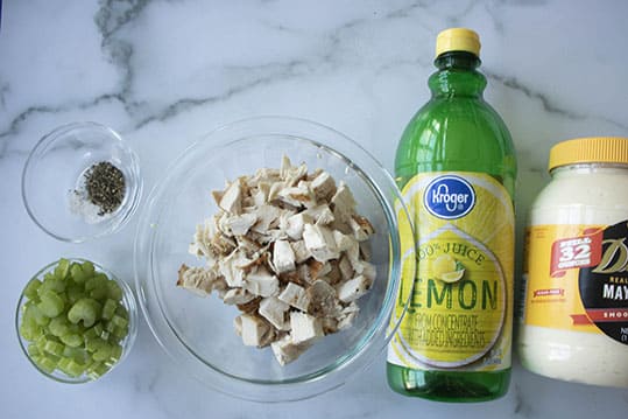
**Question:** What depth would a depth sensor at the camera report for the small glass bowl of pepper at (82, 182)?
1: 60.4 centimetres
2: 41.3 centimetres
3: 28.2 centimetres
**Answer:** 1: 60.4 centimetres

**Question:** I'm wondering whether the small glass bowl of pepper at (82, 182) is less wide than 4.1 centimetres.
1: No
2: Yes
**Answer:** 1: No

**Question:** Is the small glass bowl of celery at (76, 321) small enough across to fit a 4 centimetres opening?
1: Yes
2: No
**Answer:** 2: No

